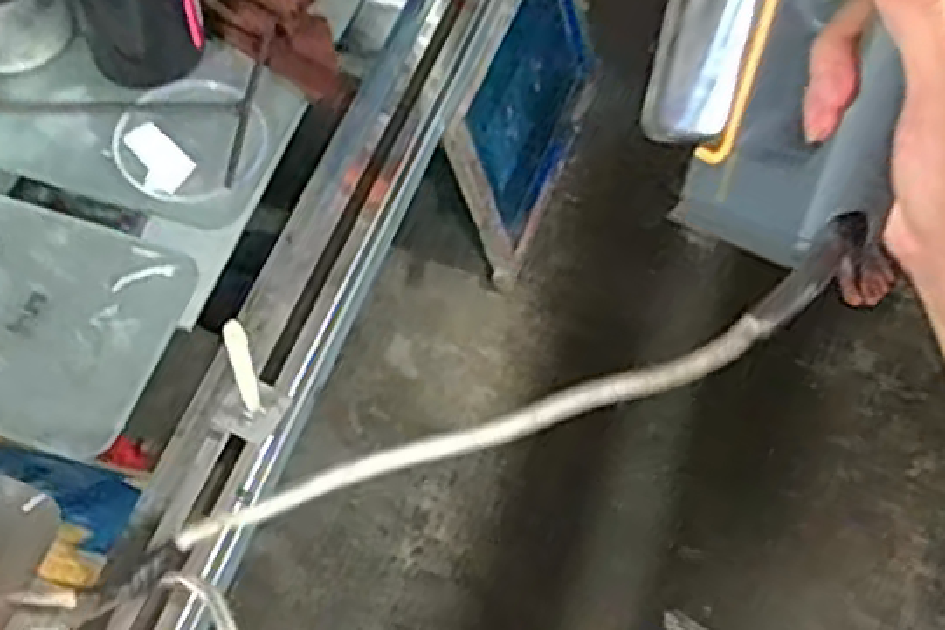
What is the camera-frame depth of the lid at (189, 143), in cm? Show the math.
Edges: (109, 143), (269, 143)
Actual span across the line of sight ≈ 14.0 cm
Span in the image = 269 − 109 = 160 px
Focal length ≈ 1050 px
Distance = focal length × actual span / span in the image = 1050 × 14.0 / 160 = 91.9 cm
